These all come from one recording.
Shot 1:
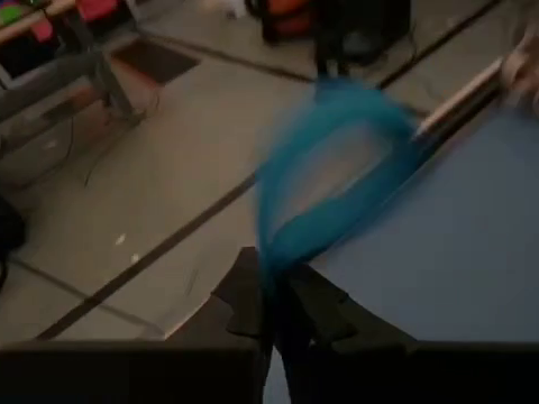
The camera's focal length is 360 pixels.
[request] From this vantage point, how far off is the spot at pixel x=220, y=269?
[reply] About 1.45 metres.
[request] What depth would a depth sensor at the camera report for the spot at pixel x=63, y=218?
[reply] About 1.95 metres.
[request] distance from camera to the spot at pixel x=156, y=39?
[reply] About 3.74 metres.
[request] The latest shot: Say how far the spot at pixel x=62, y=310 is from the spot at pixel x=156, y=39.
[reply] About 3.16 metres.
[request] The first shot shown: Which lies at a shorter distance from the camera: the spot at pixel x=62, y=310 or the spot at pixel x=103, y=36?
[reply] The spot at pixel x=62, y=310.
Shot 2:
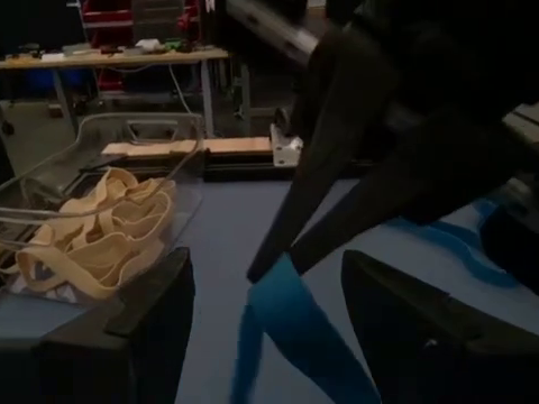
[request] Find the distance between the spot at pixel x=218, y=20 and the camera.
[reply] About 0.16 metres.
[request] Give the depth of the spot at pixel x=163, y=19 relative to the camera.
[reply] About 2.67 metres.
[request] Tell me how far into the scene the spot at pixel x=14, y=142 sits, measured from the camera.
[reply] About 2.98 metres.
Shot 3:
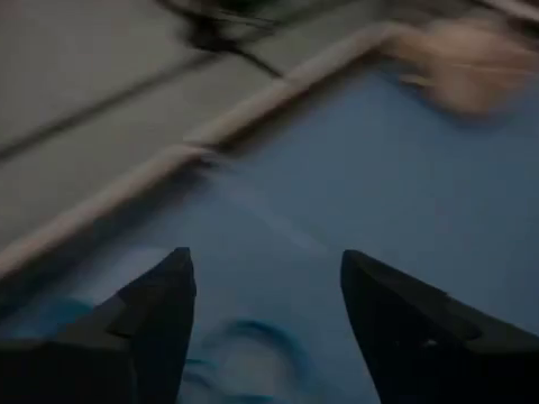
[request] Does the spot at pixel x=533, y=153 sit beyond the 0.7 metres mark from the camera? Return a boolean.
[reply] False
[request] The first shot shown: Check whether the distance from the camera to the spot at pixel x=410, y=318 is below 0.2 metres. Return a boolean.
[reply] False
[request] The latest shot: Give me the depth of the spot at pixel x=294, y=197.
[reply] About 0.32 metres.
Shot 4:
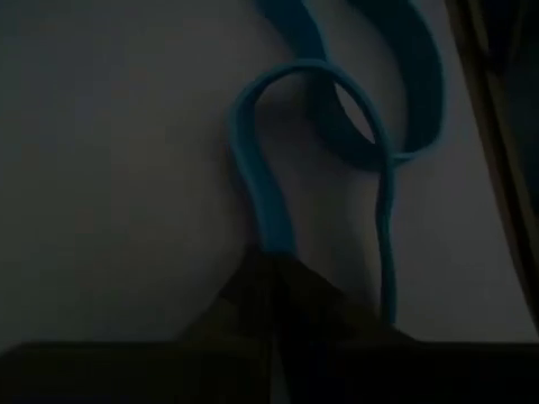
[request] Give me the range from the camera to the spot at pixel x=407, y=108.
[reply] About 0.13 metres.
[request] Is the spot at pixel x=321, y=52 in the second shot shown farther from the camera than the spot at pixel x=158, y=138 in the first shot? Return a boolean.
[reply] False
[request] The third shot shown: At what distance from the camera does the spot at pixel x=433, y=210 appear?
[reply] About 0.34 metres.
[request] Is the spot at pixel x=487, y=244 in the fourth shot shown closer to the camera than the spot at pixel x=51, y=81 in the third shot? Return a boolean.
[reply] True
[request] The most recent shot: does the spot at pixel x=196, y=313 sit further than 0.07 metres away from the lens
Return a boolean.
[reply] True
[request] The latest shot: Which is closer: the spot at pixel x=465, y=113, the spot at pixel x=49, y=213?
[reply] The spot at pixel x=49, y=213.
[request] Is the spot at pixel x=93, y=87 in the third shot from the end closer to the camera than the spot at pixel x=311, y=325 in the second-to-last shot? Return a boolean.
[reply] False
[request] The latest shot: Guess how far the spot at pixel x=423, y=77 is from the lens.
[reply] About 0.13 metres.
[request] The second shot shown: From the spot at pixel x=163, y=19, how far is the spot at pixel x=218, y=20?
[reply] About 2.92 metres.
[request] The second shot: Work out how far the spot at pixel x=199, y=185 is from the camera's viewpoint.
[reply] About 0.51 metres.
